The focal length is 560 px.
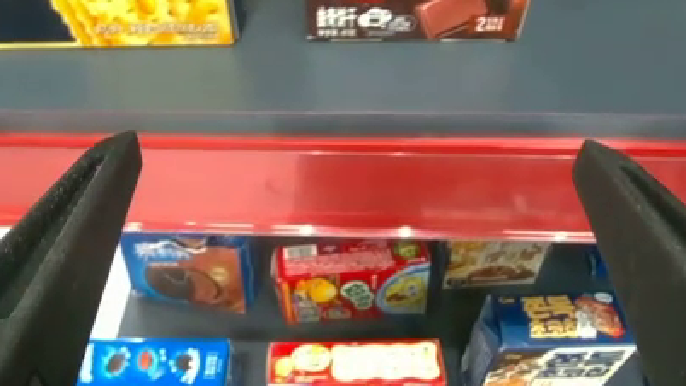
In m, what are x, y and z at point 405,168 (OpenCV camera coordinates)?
(0.021, -0.009, 0.197)

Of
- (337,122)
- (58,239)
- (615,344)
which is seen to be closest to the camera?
(58,239)

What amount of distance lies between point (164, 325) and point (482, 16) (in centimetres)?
43.3

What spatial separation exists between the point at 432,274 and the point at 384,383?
0.462 feet

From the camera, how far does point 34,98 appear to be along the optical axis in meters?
0.21

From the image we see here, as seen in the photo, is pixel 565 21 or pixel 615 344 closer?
pixel 565 21

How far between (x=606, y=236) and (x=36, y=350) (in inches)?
4.15

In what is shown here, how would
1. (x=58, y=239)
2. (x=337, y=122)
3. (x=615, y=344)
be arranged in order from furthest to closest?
(x=615, y=344), (x=337, y=122), (x=58, y=239)

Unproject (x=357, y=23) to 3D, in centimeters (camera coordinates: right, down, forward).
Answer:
(0.5, -6.6, 21.9)

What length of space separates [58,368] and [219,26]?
0.568 ft

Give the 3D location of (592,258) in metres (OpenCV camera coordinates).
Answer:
(0.255, 0.067, 0.585)

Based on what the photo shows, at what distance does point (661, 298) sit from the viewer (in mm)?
98

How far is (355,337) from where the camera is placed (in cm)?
53.2

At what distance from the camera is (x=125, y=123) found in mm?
197

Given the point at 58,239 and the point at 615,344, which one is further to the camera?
the point at 615,344

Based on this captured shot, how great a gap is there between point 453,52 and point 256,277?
1.222ft

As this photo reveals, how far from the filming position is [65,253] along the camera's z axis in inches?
3.44

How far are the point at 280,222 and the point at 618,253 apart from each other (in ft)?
0.41

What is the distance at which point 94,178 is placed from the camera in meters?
0.10

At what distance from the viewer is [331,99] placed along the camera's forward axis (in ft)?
0.68

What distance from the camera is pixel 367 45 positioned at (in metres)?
0.23

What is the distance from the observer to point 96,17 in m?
0.22

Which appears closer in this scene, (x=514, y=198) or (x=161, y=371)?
(x=514, y=198)
